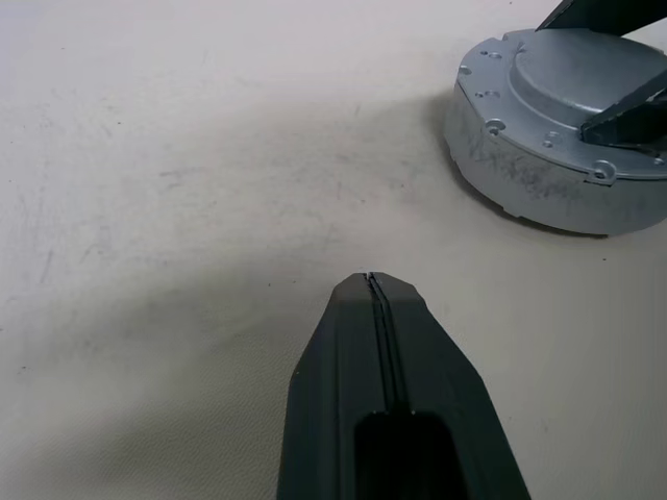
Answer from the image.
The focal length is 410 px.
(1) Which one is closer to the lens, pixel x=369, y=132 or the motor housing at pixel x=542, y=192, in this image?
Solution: motor housing at pixel x=542, y=192
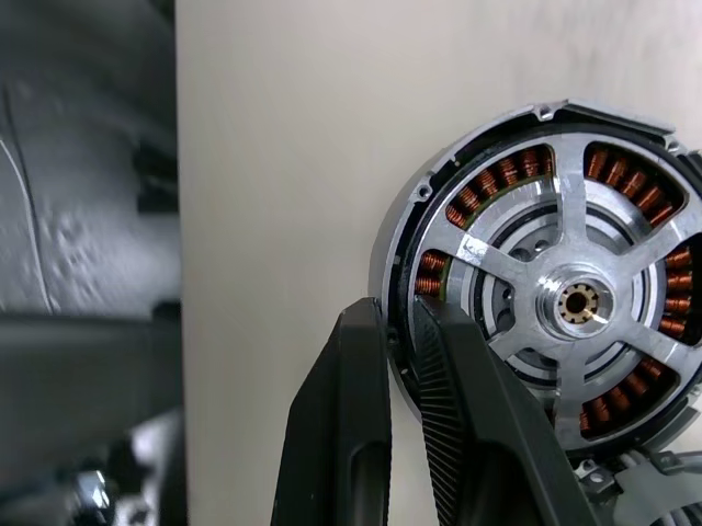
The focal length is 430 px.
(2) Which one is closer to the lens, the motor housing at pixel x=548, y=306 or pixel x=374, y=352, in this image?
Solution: pixel x=374, y=352
